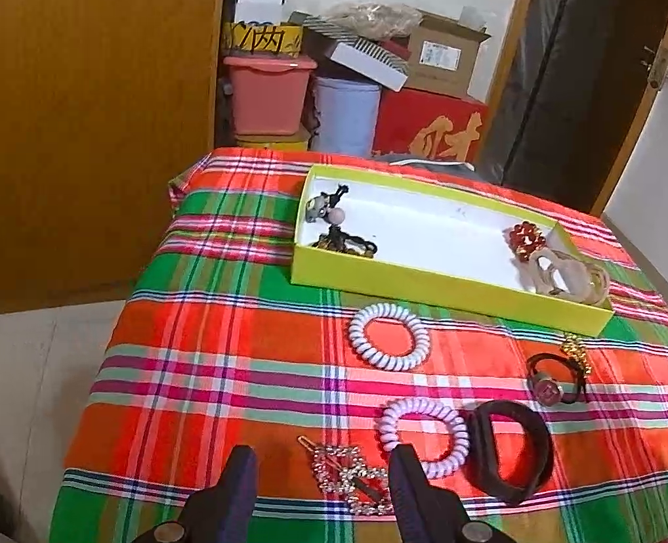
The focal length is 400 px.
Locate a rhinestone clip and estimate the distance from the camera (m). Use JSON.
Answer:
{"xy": [352, 480], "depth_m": 0.177}

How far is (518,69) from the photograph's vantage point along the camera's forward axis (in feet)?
5.102

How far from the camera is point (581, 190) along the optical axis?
1846 mm

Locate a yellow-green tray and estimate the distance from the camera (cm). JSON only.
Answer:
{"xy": [436, 283], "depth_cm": 28.7}

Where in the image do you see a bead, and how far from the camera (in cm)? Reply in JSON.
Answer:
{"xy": [547, 392], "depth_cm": 23.8}

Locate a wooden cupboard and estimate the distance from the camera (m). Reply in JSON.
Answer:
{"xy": [36, 88], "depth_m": 0.533}

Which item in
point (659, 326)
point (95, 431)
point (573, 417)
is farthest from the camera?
point (659, 326)

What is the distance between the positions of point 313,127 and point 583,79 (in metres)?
1.531

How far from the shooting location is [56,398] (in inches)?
26.72

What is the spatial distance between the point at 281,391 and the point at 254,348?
0.035m

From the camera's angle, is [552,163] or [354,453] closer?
[354,453]

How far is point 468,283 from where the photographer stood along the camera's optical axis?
28.2cm

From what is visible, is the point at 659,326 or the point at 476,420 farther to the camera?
the point at 659,326

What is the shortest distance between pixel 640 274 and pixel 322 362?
48.2 centimetres

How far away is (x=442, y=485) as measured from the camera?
7.35 inches

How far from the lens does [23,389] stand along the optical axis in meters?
0.673

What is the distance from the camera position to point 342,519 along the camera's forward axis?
0.166 m

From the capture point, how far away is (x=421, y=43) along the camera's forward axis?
1.038m

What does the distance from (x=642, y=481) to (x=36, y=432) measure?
94.6 cm

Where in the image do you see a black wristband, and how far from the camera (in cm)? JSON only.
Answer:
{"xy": [510, 457], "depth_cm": 20.4}

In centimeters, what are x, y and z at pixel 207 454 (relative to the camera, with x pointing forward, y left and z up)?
(18.1, 6.4, -9.0)

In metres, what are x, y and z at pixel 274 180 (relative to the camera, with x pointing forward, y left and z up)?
(0.423, 0.062, 0.099)

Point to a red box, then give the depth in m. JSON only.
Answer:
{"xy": [426, 137], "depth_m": 1.249}
